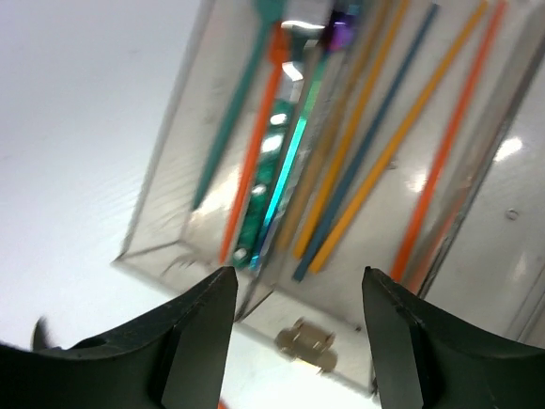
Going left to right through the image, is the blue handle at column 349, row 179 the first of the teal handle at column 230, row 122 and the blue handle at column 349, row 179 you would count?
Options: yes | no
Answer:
no
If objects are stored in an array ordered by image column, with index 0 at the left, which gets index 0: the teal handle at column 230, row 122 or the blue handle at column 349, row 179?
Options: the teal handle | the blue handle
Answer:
the teal handle
